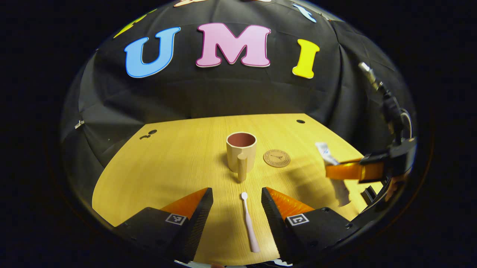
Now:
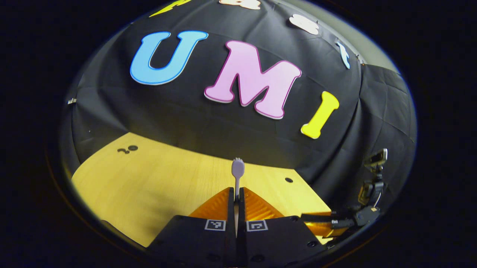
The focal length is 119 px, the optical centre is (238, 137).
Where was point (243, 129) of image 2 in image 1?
[240, 83]
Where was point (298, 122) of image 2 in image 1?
[287, 66]
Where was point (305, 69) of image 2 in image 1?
[273, 27]
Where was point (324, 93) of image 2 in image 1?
[299, 40]
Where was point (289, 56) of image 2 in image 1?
[254, 21]
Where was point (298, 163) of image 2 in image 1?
[305, 106]
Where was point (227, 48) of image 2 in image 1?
[200, 31]
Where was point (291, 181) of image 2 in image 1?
[303, 122]
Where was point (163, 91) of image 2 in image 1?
[163, 76]
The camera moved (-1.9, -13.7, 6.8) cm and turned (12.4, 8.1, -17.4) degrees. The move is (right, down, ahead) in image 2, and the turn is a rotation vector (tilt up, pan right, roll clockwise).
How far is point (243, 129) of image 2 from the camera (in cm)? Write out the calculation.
Same point in image 1: (240, 83)
Lens distortion: too large to triangulate
Estimated depth ≈ 52.6 cm
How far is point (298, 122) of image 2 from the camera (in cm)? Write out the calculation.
Same point in image 1: (287, 66)
Lens distortion: too large to triangulate
Estimated depth ≈ 54.8 cm
